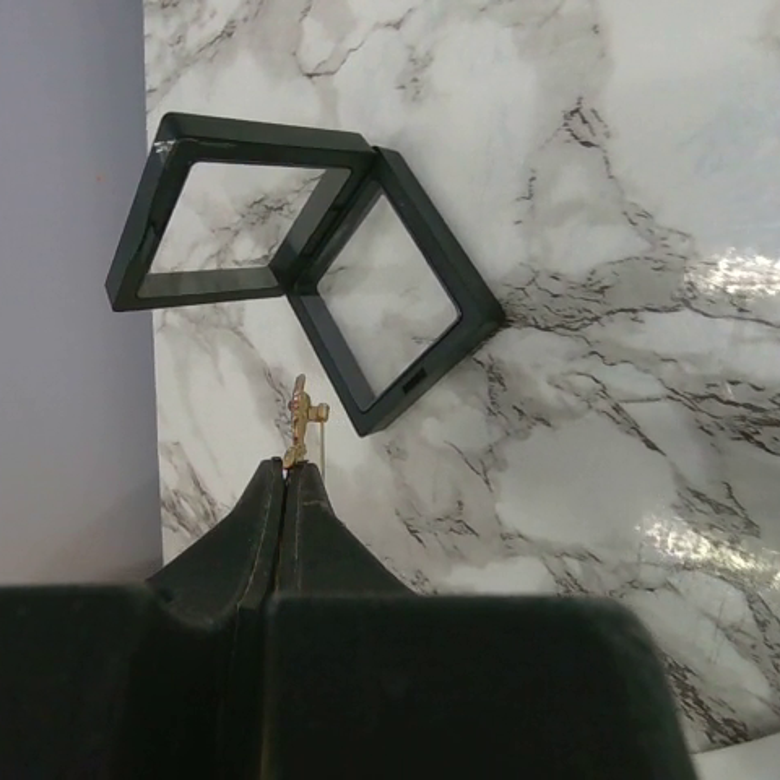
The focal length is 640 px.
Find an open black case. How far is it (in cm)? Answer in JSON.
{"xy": [330, 228], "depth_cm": 22.0}
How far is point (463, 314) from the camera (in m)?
0.18
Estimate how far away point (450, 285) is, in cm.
18.4
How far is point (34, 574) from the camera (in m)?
0.40
